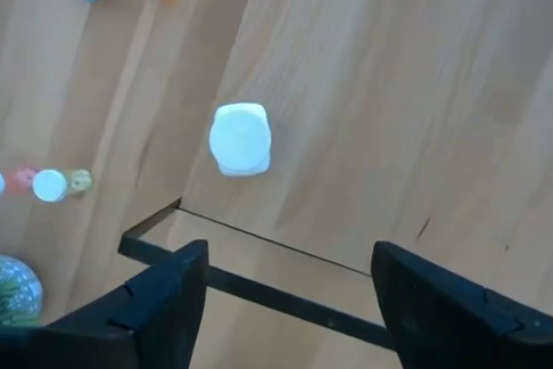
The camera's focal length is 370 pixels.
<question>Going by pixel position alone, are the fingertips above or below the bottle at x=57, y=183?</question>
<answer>below</answer>
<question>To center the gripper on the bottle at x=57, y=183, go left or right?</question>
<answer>left</answer>
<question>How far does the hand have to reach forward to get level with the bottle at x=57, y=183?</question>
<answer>0.200 metres</answer>
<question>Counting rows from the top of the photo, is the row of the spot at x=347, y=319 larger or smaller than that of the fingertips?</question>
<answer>larger</answer>
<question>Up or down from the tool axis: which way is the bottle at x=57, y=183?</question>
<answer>down</answer>
